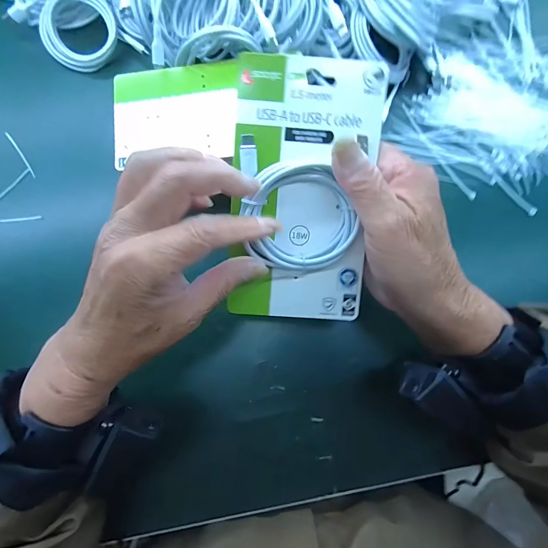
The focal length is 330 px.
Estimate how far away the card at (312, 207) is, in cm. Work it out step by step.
Endpoints: (314, 56), (300, 318)
Actual size ~ 18.2 cm
Size in the image = sqrt((314 - 300)**2 + (318 - 56)**2) = 262 px
Distance from the camera = focal length * actual size / size in the image = 330 * 18.2 / 262 = 22.9 cm
